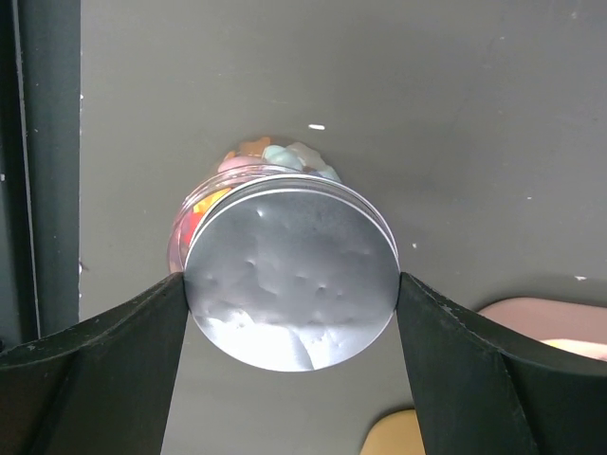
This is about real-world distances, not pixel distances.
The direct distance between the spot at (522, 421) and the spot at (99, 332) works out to 9.0 centimetres.
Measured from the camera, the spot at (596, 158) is 19.1 centimetres away.
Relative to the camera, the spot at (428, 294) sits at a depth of 12.0 centimetres.
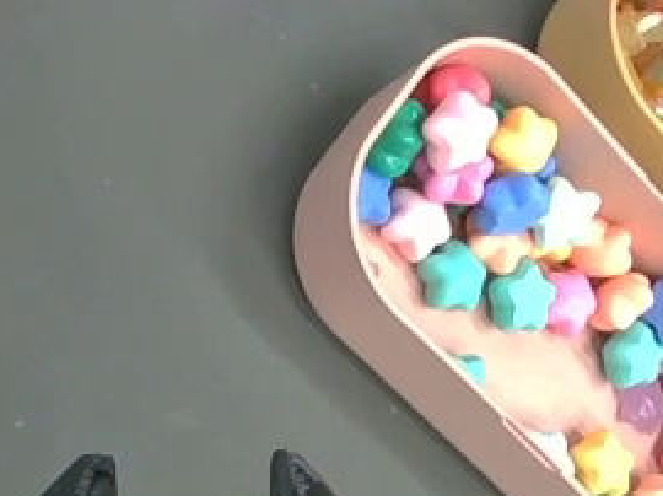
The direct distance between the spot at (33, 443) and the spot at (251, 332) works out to 7.6 centimetres.
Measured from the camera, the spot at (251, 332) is 29.4 centimetres away.
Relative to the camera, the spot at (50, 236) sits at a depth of 26.7 centimetres.
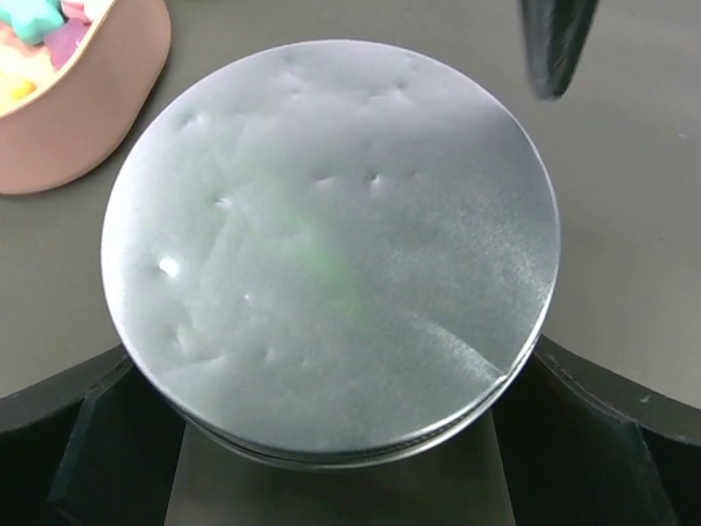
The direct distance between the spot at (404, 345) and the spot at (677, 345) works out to 10.6 centimetres.
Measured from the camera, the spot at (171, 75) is 19.2 centimetres away.
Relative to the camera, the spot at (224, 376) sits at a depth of 8.3 centimetres.
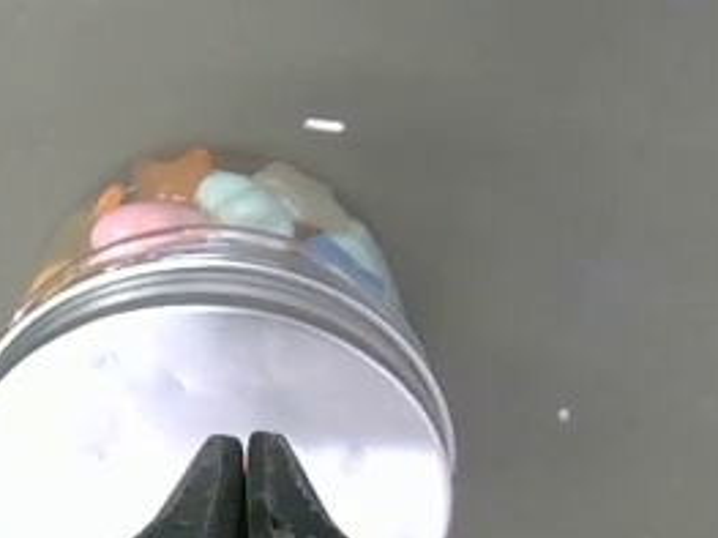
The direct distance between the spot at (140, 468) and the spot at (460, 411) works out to 10.1 centimetres.
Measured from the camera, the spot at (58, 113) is 21.7 centimetres away.
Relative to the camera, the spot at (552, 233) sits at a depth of 23.6 centimetres.
